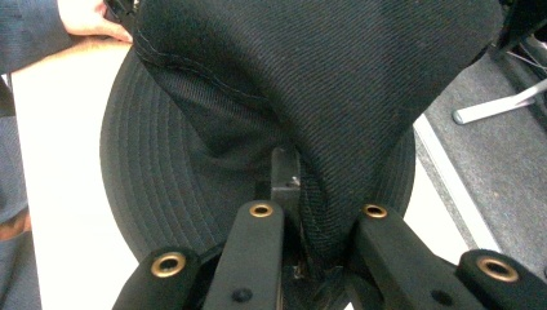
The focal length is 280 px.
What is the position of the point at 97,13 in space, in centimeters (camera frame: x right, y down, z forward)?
(-27.5, -22.3, 43.6)

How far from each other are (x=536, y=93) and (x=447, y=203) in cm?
82.3

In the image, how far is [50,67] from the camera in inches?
17.80

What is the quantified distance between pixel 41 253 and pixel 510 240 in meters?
1.58

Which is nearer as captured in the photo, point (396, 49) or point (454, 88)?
point (396, 49)

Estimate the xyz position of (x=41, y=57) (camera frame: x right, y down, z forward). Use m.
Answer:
(-0.374, -0.159, 0.451)

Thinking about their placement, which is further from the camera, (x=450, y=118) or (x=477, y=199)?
(x=450, y=118)

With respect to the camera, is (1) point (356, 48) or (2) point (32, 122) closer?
(1) point (356, 48)

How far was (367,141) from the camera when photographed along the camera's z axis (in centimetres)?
7.2

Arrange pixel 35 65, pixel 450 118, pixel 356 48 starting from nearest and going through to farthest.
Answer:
pixel 356 48 < pixel 35 65 < pixel 450 118

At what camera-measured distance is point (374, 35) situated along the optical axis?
0.07 m

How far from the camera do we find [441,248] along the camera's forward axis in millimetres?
457

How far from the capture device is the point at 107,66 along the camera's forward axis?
1.532ft

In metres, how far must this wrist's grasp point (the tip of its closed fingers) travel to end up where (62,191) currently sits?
0.41

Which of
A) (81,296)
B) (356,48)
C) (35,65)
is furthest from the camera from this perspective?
(35,65)

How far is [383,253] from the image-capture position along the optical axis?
0.205ft

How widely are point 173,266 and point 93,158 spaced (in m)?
0.43

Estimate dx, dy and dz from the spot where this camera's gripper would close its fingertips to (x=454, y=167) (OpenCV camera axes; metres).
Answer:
(0.830, 0.045, 1.167)

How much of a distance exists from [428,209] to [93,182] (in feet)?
1.75

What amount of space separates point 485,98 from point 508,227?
0.68 metres

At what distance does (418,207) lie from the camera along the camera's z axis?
0.47 meters

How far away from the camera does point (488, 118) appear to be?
142.5 centimetres

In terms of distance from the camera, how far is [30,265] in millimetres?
370

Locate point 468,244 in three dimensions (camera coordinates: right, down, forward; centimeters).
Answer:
(81.9, 37.0, 115.6)

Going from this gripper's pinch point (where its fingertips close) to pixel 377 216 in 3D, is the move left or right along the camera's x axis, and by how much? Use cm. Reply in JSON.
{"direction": "right", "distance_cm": 2.0}

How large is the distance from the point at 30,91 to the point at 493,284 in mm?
581

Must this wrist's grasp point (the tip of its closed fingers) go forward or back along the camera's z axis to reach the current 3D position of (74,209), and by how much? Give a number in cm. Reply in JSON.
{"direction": "forward", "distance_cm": 27.3}
